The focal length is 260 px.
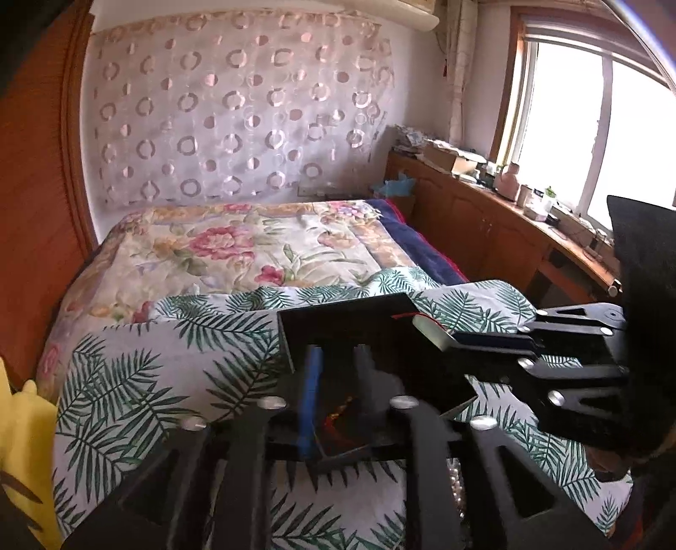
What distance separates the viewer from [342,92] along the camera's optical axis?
4.963 ft

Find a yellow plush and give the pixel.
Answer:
(25, 444)

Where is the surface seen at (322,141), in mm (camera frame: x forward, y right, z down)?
(1729, -112, -1091)

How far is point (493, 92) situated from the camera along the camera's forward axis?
1247 mm

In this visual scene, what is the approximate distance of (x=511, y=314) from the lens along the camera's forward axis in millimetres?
339

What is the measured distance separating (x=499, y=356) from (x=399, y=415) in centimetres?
7.3

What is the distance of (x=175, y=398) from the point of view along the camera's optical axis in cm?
18.5

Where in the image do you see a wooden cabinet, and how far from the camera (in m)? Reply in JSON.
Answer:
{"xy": [486, 219], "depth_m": 1.267}

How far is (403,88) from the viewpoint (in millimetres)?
1606

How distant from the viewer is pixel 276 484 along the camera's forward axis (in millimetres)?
149

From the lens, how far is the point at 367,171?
1996 millimetres

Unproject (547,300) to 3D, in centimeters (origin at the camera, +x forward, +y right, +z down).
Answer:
(104.9, 111.7, 6.7)

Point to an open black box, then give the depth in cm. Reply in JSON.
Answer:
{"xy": [338, 314], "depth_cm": 23.2}

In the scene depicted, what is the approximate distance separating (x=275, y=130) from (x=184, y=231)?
108.9 cm

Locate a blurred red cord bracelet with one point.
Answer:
[329,423]

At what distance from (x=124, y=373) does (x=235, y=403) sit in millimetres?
129

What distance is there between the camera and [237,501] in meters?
0.04

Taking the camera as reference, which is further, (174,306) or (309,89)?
(309,89)

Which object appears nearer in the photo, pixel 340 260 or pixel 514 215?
pixel 340 260

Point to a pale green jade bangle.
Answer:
(429, 332)

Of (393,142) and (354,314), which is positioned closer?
(354,314)

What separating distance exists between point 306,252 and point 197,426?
0.89 metres
